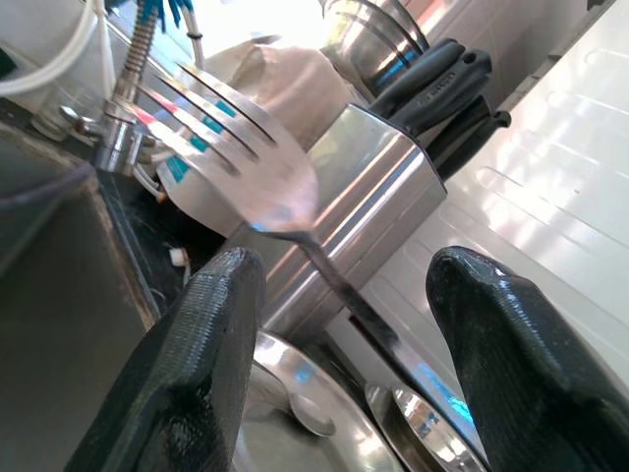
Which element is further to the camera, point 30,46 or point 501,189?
point 501,189

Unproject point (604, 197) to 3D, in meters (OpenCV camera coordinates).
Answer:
(0.421, -0.055, 0.557)

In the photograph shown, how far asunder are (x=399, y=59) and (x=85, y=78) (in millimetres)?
364

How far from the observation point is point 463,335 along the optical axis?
0.272 feet

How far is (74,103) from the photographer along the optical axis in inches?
16.41

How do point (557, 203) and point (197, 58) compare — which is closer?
point (197, 58)

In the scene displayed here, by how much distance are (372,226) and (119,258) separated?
228mm

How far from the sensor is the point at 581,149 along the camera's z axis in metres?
0.595

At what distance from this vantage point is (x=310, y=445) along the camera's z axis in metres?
0.311

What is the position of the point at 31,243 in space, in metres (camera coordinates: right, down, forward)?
(-0.303, 0.009, 0.413)

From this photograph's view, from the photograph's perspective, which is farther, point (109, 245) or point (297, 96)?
point (297, 96)

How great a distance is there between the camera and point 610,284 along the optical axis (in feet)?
1.694

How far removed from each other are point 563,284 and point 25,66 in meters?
0.700

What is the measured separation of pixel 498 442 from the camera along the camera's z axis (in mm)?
69

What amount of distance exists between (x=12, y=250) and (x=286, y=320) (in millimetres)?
317

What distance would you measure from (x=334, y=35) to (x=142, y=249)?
351 mm

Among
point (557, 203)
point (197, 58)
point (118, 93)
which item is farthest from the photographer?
point (557, 203)

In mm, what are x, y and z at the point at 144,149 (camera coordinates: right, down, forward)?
(-148, -74, 337)

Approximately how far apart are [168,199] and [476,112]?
35.4 centimetres

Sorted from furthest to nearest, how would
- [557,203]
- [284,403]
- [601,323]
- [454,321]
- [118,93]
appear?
[557,203] > [601,323] > [284,403] > [118,93] > [454,321]

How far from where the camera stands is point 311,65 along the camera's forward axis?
0.436 m

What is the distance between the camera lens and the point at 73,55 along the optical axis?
39.8cm

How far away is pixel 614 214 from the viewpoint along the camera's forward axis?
54.4cm
